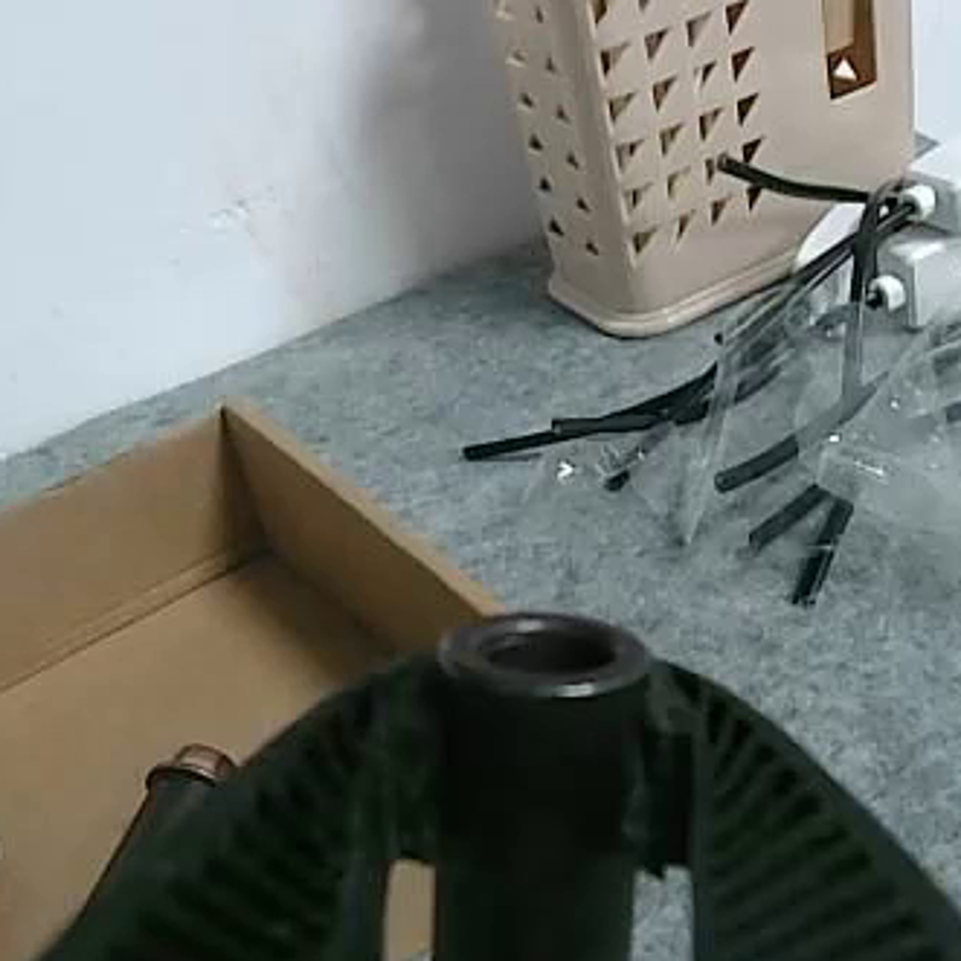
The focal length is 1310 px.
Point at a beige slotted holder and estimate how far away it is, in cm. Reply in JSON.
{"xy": [663, 21], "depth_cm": 41.0}
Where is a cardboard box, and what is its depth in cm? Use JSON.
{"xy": [178, 599], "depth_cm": 35.8}
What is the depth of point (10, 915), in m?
0.273
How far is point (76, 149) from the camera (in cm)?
44.1
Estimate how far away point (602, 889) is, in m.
0.116
